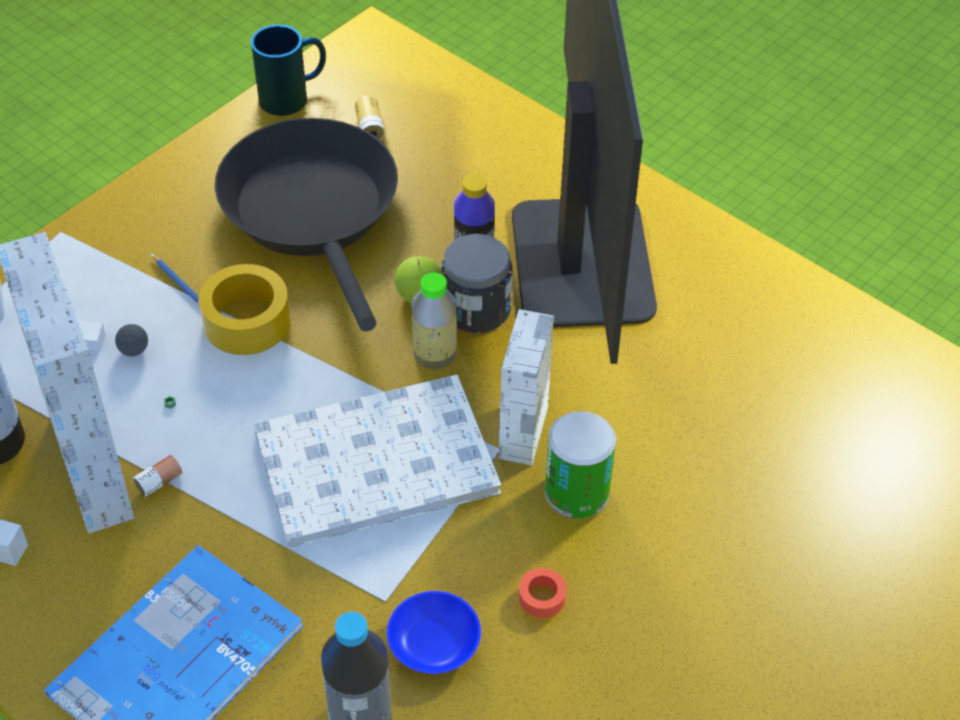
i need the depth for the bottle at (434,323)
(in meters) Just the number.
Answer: 1.91
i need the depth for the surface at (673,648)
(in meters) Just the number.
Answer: 1.73
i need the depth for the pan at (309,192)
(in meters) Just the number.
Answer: 2.16
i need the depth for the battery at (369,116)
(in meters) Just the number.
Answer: 2.22
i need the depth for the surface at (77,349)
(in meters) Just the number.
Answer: 1.60
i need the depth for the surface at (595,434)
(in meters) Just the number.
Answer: 1.77
